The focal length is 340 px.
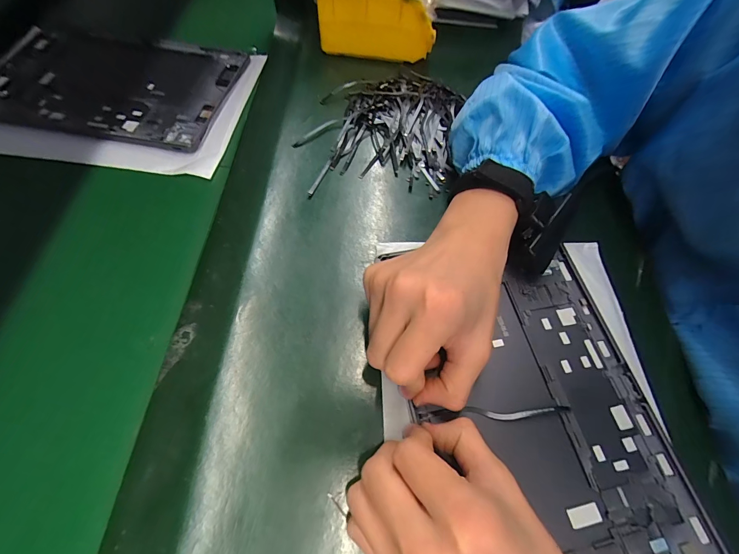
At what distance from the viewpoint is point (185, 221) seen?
30.3 centimetres

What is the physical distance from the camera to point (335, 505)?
0.211 metres

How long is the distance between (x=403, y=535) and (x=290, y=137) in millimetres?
337

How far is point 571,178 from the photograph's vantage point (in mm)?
284

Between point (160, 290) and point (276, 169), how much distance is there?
147 mm

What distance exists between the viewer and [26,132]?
1.119ft

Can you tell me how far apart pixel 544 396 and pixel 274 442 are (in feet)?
0.633

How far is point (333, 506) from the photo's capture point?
0.693 ft

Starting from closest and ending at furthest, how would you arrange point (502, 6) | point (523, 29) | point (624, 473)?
point (624, 473) < point (502, 6) < point (523, 29)

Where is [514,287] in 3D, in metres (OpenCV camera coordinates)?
(0.120, 0.009, 0.285)

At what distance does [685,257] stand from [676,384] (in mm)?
105

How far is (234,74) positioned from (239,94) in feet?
0.117

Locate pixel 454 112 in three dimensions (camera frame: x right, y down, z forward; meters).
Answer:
(0.093, -0.180, 0.374)

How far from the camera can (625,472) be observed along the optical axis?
0.228 meters

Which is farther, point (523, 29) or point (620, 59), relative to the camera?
point (523, 29)

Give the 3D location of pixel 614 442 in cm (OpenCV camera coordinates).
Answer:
(17.0, 11.4, 23.7)

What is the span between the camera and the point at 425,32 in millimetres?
382

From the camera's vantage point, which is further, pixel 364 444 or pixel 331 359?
pixel 331 359

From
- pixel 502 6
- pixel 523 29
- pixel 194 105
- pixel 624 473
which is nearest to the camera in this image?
pixel 624 473

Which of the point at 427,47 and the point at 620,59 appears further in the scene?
the point at 427,47

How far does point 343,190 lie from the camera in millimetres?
324

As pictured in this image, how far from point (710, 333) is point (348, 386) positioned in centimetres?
27.6

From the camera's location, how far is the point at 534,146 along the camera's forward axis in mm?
274
